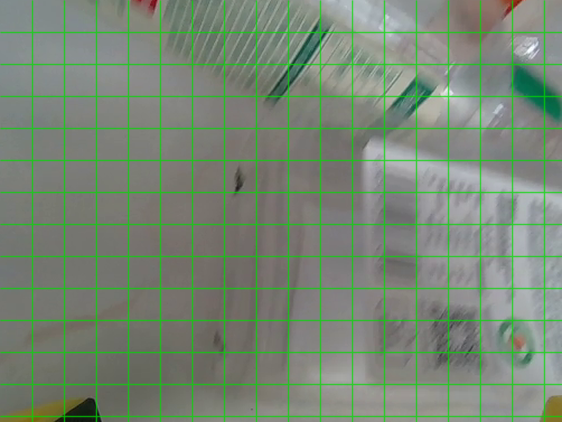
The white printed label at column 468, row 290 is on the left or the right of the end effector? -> right
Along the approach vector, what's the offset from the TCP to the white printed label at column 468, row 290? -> 1.1 inches
